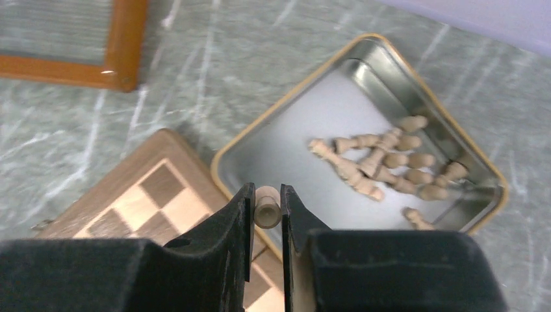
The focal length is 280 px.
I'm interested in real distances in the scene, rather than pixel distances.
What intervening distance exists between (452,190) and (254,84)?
0.23 m

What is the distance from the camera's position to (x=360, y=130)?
11.07 inches

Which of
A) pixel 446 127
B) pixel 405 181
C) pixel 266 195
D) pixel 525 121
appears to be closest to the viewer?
pixel 266 195

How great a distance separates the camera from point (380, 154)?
0.27 m

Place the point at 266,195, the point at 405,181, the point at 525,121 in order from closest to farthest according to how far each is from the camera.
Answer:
the point at 266,195 → the point at 405,181 → the point at 525,121

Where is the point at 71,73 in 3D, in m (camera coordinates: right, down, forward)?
(-0.195, -0.075, 0.259)

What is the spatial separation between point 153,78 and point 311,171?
18.4cm

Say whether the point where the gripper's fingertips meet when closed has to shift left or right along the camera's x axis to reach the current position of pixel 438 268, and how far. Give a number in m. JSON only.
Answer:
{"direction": "right", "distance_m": 0.023}

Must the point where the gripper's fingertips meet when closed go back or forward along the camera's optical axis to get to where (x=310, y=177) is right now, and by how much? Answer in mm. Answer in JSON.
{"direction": "forward", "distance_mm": 130}

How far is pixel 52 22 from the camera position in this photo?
283 mm

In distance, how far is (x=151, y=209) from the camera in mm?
252

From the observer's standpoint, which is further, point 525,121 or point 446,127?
point 525,121

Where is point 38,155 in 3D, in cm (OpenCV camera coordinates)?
(-24.1, 0.0, 27.7)

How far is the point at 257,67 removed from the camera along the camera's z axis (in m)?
0.29

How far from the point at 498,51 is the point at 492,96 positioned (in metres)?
0.05

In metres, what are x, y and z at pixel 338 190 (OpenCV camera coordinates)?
(0.057, 0.036, 0.279)

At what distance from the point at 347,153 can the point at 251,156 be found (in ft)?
0.31

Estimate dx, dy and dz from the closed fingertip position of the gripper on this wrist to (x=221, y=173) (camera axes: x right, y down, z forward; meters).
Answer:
(-0.042, -0.003, 0.079)

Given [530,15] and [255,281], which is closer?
[255,281]

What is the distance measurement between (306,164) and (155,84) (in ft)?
0.56

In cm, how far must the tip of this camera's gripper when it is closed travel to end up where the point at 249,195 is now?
2.6

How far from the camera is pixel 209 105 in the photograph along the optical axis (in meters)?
0.28

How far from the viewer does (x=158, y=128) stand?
0.28 m

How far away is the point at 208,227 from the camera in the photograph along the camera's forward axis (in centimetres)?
8.8

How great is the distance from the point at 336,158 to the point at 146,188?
0.577ft

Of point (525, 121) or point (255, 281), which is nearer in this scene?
point (255, 281)

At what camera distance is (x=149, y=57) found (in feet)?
0.93
